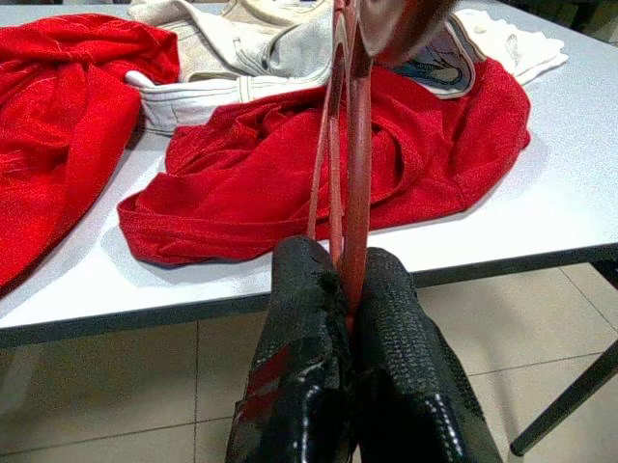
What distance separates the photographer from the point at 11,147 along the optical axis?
259 mm

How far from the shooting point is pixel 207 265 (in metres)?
0.220

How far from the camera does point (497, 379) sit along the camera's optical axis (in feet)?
2.855

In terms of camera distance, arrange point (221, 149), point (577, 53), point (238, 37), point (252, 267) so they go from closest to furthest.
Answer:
point (252, 267) < point (221, 149) < point (238, 37) < point (577, 53)

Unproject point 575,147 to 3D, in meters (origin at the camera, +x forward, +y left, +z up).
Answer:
(0.334, -0.232, 0.074)

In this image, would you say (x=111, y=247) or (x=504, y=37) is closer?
(x=111, y=247)

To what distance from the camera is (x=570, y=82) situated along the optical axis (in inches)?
17.71

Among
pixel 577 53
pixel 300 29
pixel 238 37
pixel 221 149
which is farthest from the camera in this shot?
pixel 577 53

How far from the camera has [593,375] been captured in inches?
23.77

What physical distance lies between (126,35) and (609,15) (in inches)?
41.09

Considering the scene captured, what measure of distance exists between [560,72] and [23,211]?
1.875 feet

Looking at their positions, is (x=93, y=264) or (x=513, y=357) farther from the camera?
(x=513, y=357)

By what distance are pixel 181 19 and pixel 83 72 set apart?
159mm

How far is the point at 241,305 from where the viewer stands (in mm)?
210

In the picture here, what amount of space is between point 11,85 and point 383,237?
0.302 m

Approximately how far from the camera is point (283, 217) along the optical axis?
23.2cm

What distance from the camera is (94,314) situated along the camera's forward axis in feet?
0.646

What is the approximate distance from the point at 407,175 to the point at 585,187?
153 millimetres

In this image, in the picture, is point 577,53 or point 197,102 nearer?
point 197,102

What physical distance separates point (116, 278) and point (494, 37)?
53.0cm

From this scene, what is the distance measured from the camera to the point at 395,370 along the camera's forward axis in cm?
5.7

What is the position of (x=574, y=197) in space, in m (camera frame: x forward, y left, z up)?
(0.280, -0.194, 0.025)

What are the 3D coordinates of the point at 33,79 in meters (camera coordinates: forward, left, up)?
(0.303, 0.219, 0.121)
